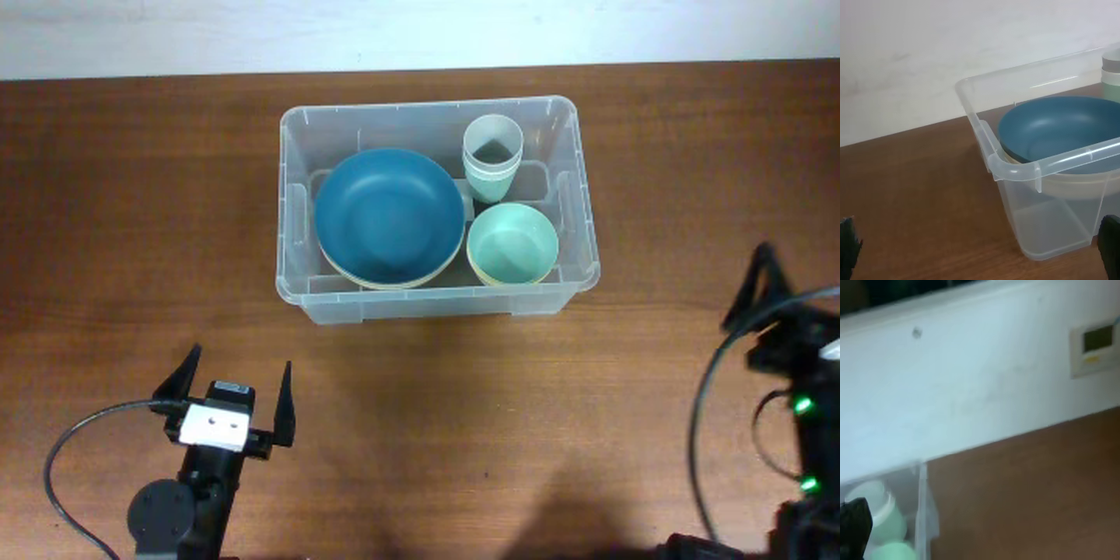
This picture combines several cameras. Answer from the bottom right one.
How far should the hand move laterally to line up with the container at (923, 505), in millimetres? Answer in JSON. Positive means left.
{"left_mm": 109}

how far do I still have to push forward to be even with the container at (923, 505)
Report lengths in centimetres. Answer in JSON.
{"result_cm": 23.1}

